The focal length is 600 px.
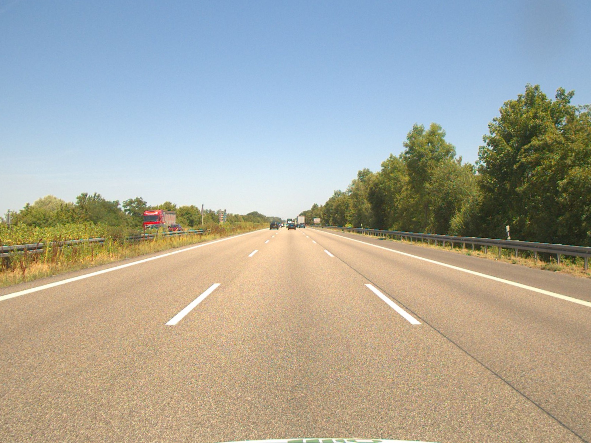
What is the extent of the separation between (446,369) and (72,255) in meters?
17.2

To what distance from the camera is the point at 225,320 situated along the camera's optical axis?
30.5 ft

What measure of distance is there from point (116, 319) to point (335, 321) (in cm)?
341

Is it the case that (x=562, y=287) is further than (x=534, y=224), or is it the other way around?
(x=534, y=224)

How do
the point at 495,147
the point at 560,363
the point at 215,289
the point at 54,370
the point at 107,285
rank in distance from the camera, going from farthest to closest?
the point at 495,147 → the point at 107,285 → the point at 215,289 → the point at 560,363 → the point at 54,370

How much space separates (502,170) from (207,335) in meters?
31.5

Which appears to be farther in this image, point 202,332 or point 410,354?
point 202,332

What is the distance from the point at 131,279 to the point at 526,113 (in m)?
25.3

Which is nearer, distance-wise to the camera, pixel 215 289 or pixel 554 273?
pixel 215 289

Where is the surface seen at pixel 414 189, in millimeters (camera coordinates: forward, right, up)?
(54289, 10836, 2738)

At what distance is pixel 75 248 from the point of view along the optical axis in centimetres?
1959

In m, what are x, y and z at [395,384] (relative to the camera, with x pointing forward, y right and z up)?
(5.68, 0.95, -1.48)

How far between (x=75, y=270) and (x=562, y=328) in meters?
14.6

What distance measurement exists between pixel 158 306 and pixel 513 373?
21.8ft

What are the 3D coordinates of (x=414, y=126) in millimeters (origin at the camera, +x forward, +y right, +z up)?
(52828, 10556, 8020)

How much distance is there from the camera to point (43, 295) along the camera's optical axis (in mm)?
12406

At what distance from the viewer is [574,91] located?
34.4 metres

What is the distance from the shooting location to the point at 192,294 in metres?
12.5

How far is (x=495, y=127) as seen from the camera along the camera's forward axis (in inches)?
1383

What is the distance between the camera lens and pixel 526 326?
29.1ft

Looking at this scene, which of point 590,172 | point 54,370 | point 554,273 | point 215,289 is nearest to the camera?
point 54,370

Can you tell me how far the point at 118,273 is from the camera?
58.3ft

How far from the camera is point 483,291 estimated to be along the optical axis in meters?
13.4
